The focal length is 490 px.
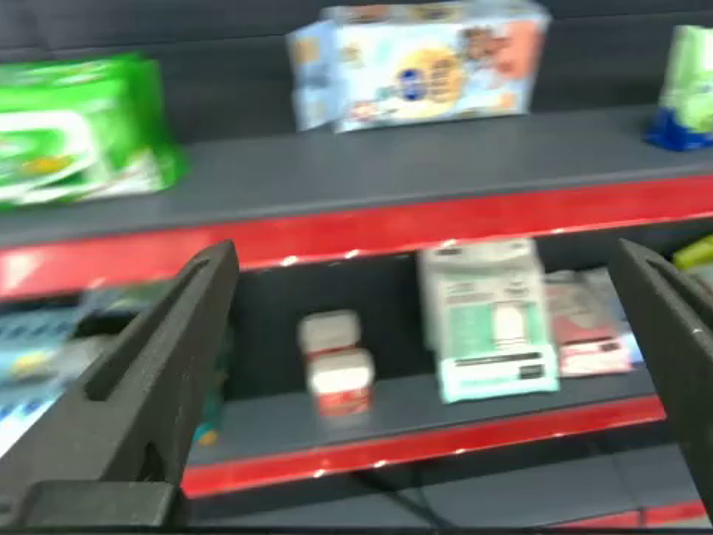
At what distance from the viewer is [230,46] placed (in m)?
0.635

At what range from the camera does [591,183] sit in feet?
1.402

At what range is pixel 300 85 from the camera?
506 mm

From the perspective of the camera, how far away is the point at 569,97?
1.888 feet

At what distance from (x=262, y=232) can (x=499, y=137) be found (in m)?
0.265

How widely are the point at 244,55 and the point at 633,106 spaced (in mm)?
480

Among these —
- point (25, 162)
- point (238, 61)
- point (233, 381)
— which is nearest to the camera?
point (25, 162)

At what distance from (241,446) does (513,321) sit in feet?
1.482

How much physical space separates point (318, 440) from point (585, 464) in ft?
2.244

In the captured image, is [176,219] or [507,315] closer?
[176,219]

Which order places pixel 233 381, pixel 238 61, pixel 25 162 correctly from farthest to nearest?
pixel 233 381 > pixel 238 61 > pixel 25 162

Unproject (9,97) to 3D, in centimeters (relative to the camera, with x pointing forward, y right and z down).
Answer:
(39.1, -26.3, -12.9)

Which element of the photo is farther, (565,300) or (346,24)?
(565,300)

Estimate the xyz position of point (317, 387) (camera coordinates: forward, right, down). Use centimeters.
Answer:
(70.2, -5.6, 17.1)

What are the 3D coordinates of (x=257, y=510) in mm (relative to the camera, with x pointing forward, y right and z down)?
(1016, -204, 502)

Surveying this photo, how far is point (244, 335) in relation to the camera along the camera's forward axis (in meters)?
0.857

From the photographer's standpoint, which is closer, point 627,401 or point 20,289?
point 20,289

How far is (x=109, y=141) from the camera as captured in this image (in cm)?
41.5

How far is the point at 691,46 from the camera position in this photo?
0.408 metres

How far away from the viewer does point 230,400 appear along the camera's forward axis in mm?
780

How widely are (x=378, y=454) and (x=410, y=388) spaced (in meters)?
0.109

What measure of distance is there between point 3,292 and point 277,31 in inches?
16.61

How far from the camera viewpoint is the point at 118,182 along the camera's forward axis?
0.443 meters
